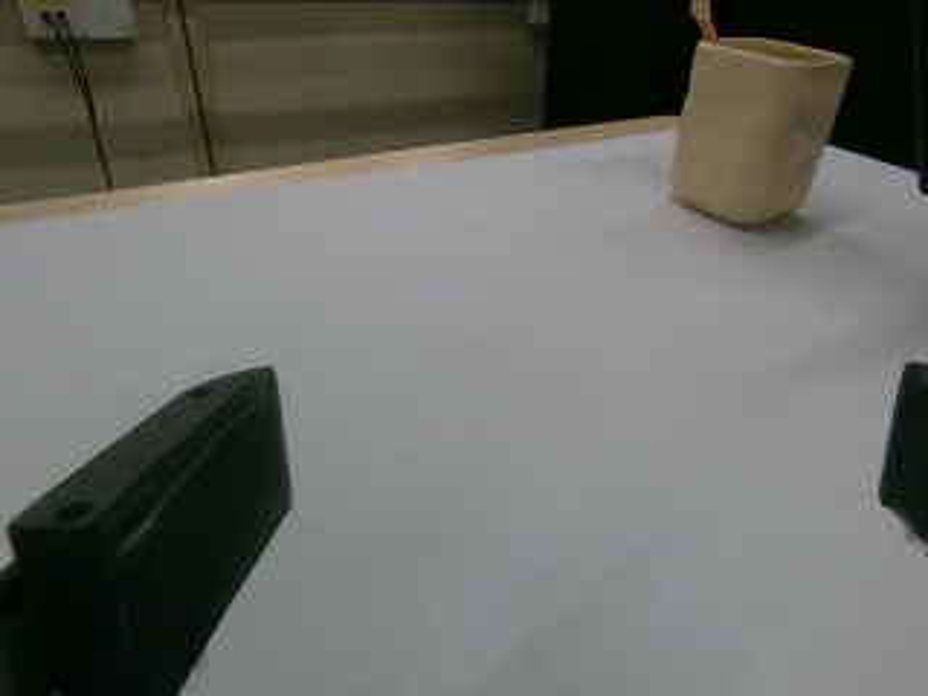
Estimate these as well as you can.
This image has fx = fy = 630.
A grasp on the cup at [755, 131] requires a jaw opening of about 3.8 inches.
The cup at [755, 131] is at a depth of 15.8 inches.
